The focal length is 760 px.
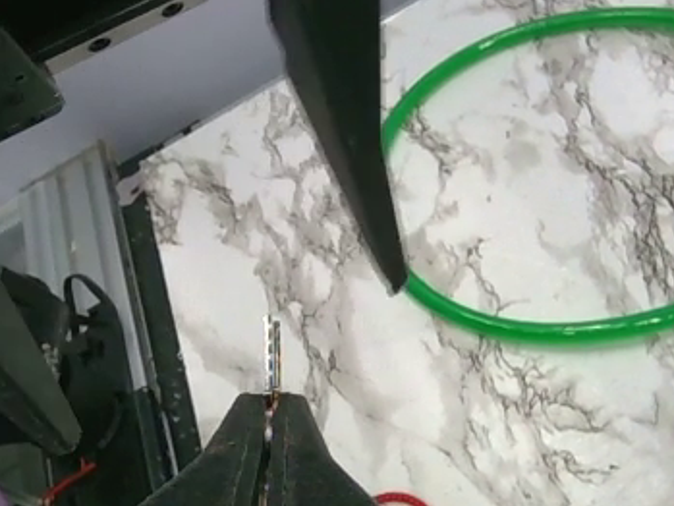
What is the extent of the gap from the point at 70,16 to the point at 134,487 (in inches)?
14.63

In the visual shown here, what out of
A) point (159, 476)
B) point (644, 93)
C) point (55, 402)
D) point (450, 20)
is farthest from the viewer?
point (450, 20)

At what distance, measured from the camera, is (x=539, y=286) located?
1.515ft

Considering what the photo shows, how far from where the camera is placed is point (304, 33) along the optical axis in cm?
14.6

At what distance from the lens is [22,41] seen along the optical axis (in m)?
0.179

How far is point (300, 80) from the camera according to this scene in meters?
0.172

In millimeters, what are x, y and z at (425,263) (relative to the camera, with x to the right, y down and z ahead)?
(58, 8, 502)

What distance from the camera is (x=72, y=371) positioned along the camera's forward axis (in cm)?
49.8

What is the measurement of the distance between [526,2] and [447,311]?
27.7 cm

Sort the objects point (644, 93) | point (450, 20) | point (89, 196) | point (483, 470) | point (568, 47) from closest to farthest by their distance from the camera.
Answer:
point (483, 470) → point (644, 93) → point (568, 47) → point (450, 20) → point (89, 196)

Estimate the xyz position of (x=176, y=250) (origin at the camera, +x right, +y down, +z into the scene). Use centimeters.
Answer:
(-12.7, -0.2, 59.8)

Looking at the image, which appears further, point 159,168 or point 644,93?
point 159,168

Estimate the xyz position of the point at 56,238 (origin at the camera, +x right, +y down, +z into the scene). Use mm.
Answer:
(-248, -13, 663)

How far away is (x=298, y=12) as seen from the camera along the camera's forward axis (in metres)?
0.144

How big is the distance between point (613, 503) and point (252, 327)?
0.259m

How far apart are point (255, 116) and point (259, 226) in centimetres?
12.1

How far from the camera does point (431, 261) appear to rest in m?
0.501

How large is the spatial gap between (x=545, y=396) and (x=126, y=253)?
361 millimetres

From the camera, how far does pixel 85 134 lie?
702mm

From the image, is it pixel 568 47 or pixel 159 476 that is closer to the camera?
pixel 159 476

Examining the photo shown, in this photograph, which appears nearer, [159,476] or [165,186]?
[159,476]

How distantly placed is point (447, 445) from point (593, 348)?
9.8 centimetres

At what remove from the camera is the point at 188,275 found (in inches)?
22.76
